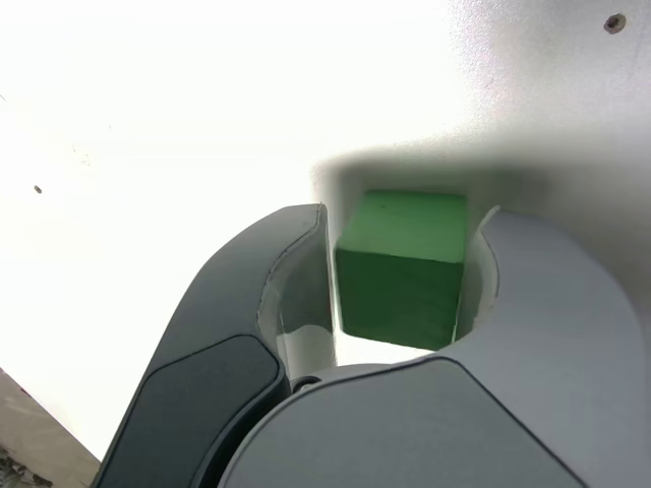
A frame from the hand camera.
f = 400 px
Estimate how far from the lens the green cube is. Tell me briefly.
=> Depth: 111 mm.
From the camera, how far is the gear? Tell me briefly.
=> There isn't a gear in this view.
how far away is the surface at (43,450) from the camera in this shot
Tell me briefly.
=> Close to 3190 mm.
